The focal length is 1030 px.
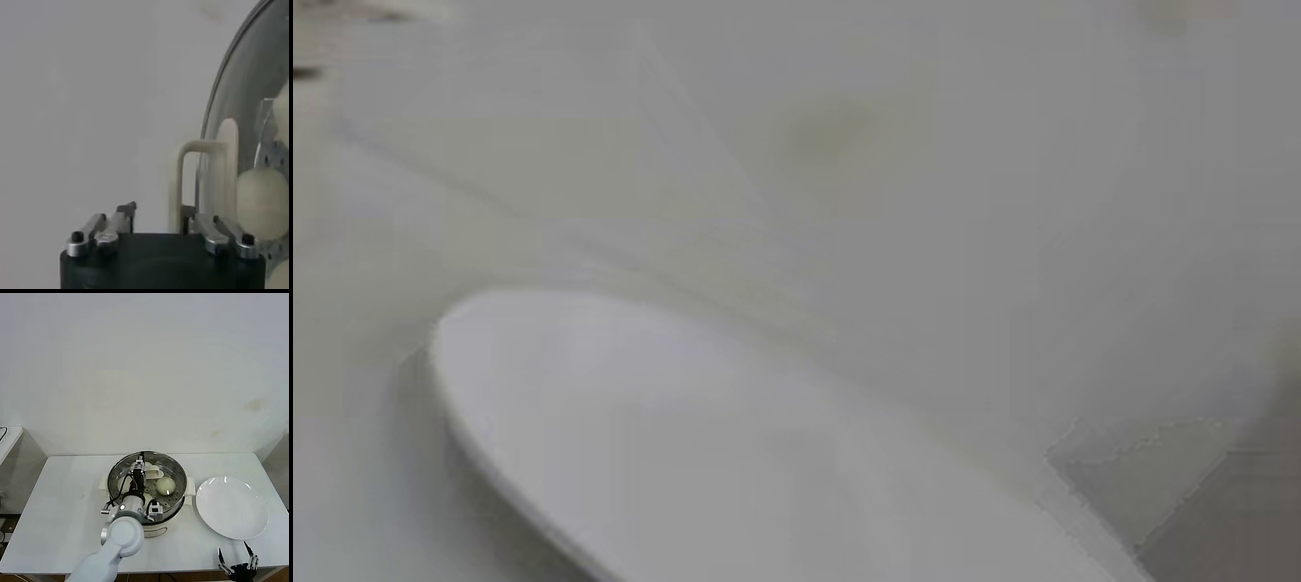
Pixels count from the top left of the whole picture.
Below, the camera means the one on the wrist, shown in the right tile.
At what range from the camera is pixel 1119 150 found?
29.83 inches

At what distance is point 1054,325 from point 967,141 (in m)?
0.148

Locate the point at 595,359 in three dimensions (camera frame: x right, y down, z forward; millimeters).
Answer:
(-92, 31, 457)

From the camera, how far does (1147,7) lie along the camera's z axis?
0.742 m

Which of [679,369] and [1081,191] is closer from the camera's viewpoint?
[679,369]

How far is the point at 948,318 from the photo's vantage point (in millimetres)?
767

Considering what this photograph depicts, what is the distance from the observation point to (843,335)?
75.9 cm

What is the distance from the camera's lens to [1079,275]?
772mm

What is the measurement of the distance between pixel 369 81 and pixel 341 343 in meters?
0.368

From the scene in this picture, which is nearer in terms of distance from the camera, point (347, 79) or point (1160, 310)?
point (347, 79)

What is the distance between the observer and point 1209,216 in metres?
0.774

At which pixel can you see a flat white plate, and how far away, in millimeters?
(700,493), 396 millimeters

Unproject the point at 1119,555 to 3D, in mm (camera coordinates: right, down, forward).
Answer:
(189, 157, 624)

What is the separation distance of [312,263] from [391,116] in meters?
0.273

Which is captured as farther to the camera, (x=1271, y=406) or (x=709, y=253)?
(x=1271, y=406)

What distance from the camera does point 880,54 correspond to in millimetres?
727

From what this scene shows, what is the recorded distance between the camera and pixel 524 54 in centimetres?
69.8

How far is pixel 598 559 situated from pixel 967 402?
0.549m
